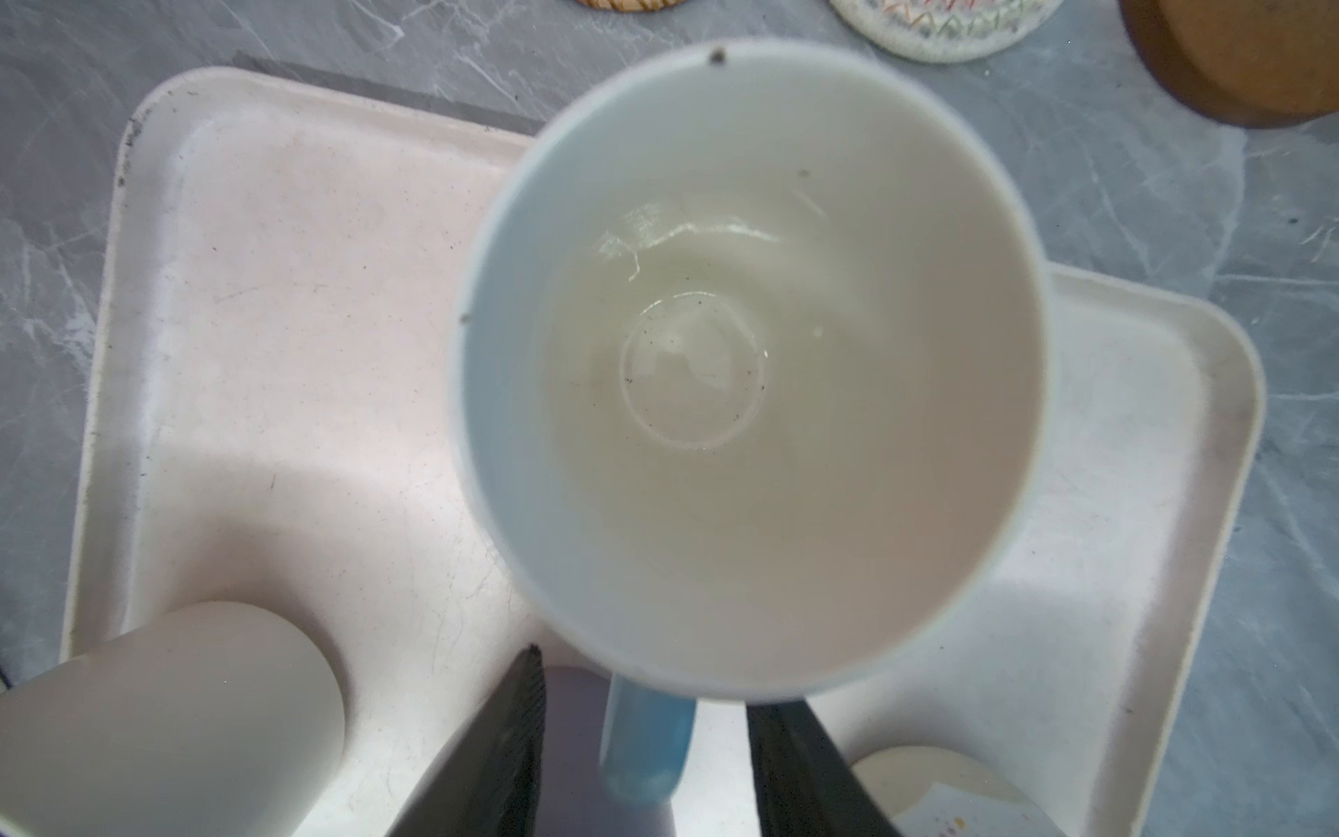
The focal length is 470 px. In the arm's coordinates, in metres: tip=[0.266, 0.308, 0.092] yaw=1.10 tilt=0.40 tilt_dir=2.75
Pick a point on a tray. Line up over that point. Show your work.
Tray: pixel (239, 290)
Going straight down, the gripper lands at: (648, 673)
Offset right in the picture: about -0.145 m
Offset up in the picture: about 0.083 m
Picture right, in the arm's axes = (cos(yaw), sin(yaw)) = (cos(1.10), sin(1.10)) = (0.454, 0.891)
Picture up, in the arm's axes = (-sin(yaw), cos(yaw)) = (-0.891, 0.454)
Move = offset right * picture right + offset up * picture up = -0.145 * (0.454, 0.891) + 0.083 * (-0.891, 0.454) = (-0.140, -0.092) m
New position = tip + move = (0.266, 0.308) + (-0.140, -0.092) = (0.126, 0.216) m
Distance to move = sqrt((-0.140)^2 + (-0.092)^2) = 0.168 m
Lined up before moving (within 0.02 m)? 0.168 >= 0.02, so no
